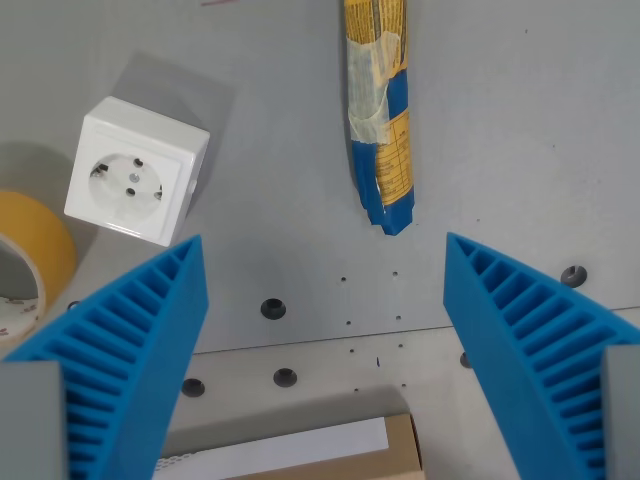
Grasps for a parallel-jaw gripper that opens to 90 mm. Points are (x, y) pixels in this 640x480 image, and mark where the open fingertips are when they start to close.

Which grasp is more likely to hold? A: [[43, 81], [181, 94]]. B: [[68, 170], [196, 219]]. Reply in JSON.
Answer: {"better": "B", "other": "slips"}

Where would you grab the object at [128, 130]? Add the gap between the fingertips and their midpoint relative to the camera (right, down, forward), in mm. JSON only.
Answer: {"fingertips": [[69, 145], [208, 193]], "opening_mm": 84, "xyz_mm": [-110, -46, 364]}

